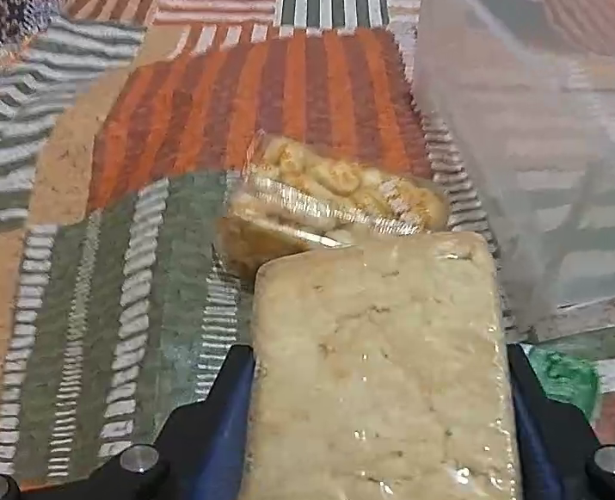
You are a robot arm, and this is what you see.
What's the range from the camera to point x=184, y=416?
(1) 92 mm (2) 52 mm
1
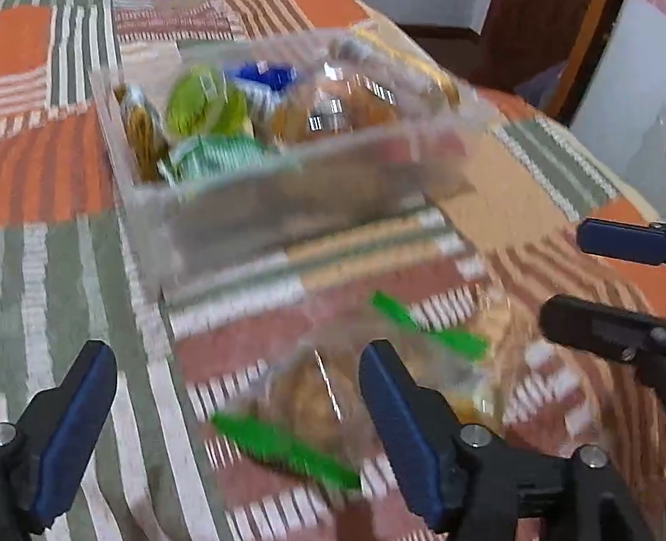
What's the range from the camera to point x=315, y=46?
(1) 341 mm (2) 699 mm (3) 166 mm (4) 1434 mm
1
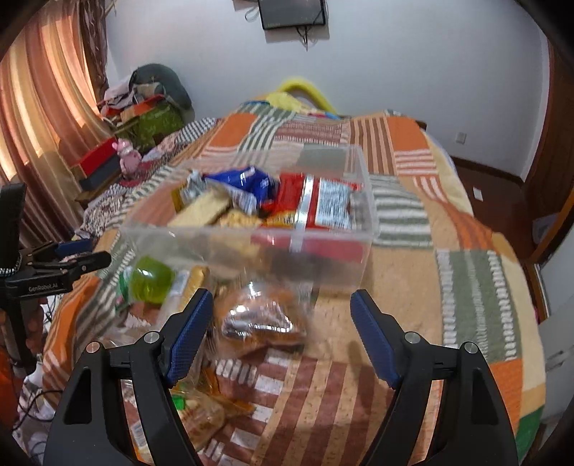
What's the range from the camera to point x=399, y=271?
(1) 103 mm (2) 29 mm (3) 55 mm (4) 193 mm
4
